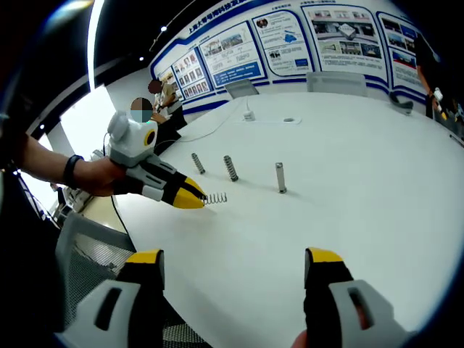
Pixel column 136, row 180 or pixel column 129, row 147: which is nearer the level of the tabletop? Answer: pixel column 136, row 180
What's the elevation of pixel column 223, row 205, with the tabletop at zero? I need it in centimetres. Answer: 0 cm
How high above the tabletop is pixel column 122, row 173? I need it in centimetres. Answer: 14 cm
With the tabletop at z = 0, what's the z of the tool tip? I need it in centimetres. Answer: 8 cm
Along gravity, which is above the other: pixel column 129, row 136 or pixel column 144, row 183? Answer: pixel column 129, row 136
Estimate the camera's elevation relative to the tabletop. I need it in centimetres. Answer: 20 cm
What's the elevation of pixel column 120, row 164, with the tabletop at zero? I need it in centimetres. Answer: 16 cm
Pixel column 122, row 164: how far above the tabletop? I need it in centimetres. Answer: 16 cm
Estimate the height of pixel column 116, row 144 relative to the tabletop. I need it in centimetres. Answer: 19 cm
